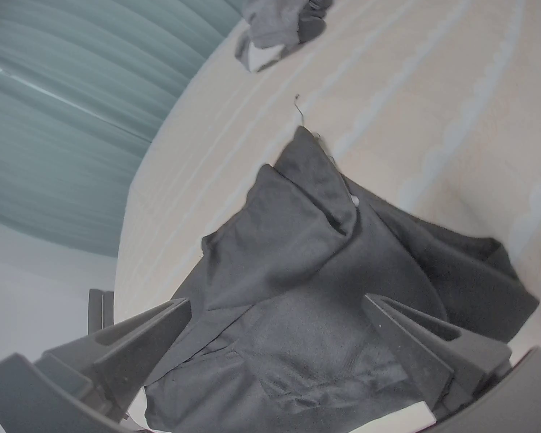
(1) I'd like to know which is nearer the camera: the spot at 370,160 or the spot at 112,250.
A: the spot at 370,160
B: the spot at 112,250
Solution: A
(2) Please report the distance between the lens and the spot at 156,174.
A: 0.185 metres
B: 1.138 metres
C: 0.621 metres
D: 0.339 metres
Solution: C
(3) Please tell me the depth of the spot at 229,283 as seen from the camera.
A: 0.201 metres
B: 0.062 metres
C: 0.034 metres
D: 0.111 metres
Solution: A
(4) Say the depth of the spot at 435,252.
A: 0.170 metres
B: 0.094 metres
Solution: B
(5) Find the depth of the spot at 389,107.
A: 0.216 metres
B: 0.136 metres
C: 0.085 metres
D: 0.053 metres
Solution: B
